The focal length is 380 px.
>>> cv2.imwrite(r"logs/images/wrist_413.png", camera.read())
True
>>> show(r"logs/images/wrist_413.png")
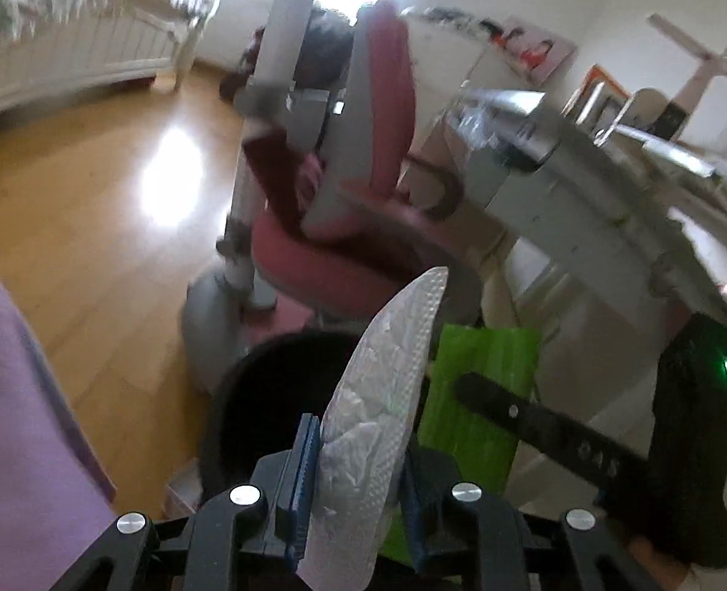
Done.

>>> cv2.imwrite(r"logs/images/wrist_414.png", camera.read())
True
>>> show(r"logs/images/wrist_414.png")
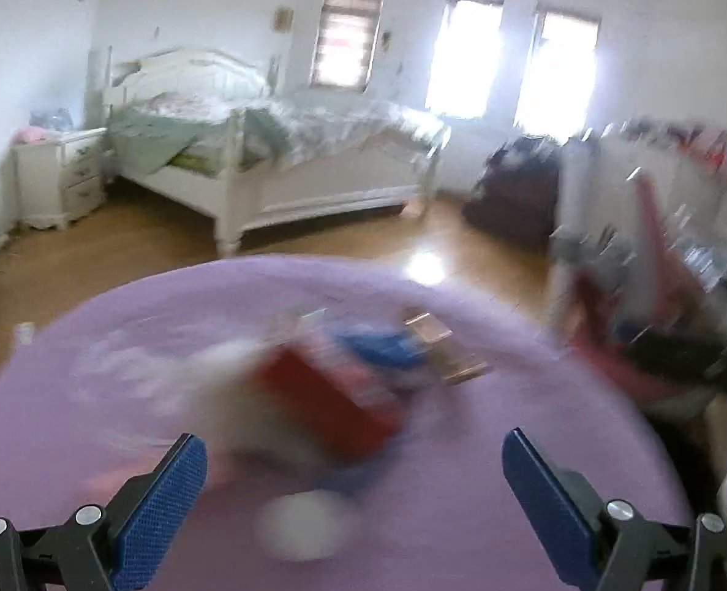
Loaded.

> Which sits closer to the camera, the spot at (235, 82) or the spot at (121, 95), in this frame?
The closer one is the spot at (121, 95).
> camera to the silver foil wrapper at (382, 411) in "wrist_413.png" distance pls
Roughly 94 mm from the viewpoint.
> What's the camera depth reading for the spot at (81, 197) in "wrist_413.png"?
Somewhere near 1031 mm.
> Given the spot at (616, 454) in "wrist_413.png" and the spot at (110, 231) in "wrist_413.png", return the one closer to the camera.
The spot at (616, 454) in "wrist_413.png" sits closer.
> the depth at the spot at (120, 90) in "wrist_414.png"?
Close to 2483 mm.
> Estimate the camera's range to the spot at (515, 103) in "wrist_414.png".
That's 2982 mm.
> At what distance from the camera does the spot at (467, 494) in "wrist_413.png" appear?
Maybe 72 mm.
